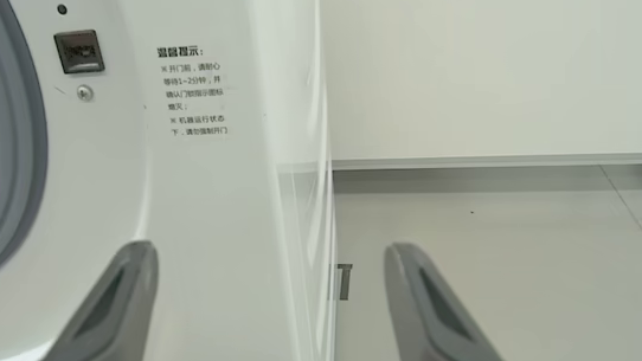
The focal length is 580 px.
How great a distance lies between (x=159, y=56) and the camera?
0.875ft

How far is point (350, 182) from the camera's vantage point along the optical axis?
1.093 meters

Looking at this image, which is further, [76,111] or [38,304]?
[38,304]

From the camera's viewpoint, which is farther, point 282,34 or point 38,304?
point 38,304

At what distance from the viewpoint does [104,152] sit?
30.9 cm

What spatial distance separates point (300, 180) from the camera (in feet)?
1.225

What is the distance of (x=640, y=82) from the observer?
90.1 cm

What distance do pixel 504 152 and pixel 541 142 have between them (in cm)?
5.6

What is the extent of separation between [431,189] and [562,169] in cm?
23.6

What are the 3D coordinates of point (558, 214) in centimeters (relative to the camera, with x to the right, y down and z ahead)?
(37.0, 5.7, 97.2)

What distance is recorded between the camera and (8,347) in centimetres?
38.4

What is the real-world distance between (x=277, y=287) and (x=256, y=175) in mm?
74

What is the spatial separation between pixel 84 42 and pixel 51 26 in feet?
0.057

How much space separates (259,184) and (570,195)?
846mm

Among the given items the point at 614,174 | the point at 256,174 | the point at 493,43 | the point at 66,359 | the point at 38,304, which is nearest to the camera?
the point at 66,359

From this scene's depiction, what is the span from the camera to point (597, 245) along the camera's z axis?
899 millimetres

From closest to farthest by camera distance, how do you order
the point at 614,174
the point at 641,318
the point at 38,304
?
the point at 38,304, the point at 641,318, the point at 614,174

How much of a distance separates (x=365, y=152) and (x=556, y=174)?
0.361 metres

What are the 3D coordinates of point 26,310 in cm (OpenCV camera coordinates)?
(-20.0, 8.7, 36.9)

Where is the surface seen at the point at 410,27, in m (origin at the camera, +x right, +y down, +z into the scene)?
(0.120, -0.211, 0.867)

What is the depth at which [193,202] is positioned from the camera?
0.305m

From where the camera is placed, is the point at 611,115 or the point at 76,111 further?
the point at 611,115

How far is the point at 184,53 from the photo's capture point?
267mm
